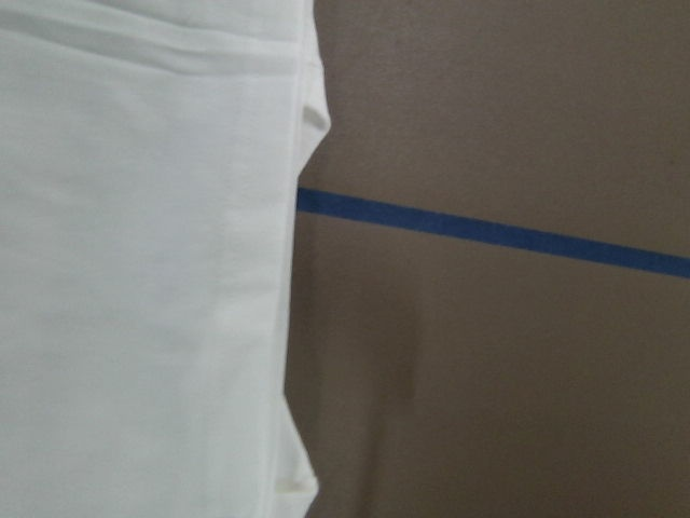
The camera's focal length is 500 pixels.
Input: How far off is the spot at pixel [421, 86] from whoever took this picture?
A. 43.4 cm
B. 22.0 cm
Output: B
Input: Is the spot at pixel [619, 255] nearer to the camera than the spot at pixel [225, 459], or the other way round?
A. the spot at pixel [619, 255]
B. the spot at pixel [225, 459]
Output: B
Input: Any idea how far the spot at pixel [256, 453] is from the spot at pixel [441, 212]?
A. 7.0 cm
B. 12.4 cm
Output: B
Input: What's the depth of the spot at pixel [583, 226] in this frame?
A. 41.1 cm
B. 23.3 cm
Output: B
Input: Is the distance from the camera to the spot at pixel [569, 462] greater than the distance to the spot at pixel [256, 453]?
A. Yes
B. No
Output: A
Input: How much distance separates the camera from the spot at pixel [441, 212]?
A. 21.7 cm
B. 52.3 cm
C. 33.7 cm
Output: A
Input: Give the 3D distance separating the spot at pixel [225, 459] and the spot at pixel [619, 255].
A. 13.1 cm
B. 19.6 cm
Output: B
